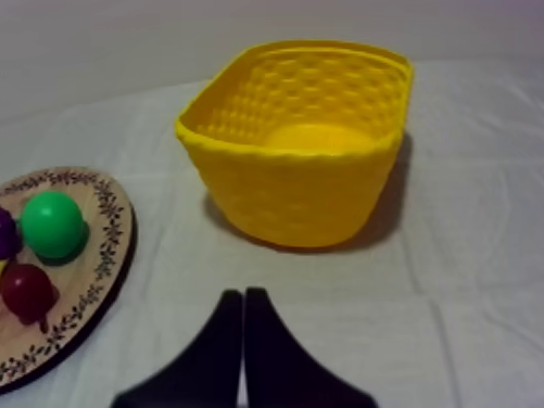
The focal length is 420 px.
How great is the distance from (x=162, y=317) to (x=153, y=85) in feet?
1.380

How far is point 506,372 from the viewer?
23.9cm

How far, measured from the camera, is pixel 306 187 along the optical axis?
29.3 cm

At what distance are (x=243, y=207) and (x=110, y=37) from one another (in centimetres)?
41.1

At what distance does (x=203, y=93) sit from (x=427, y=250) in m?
0.233

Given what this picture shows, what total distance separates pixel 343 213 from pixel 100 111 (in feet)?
1.462

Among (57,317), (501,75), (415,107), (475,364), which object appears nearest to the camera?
(475,364)

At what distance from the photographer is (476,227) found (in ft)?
1.119

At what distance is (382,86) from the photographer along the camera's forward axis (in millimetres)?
414

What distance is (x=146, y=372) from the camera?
27.4cm

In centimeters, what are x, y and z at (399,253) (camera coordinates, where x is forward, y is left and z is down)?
(33.3, -10.4, 4.0)

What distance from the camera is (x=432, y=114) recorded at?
482 millimetres

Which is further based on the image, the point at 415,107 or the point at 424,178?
the point at 415,107

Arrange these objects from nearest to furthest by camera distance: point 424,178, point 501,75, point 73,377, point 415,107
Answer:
point 73,377 < point 424,178 < point 415,107 < point 501,75

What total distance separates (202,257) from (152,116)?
0.282 metres

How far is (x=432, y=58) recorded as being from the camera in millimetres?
598

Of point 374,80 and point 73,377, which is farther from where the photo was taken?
point 374,80

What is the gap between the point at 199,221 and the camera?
0.387 m

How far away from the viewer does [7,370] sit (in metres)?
0.267

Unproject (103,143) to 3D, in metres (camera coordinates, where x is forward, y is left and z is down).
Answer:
(0.520, 0.220, -0.079)

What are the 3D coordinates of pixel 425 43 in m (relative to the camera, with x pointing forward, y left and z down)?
(0.586, -0.236, -0.246)

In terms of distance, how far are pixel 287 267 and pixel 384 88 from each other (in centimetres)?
21.4

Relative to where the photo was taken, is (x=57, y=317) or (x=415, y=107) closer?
(x=57, y=317)
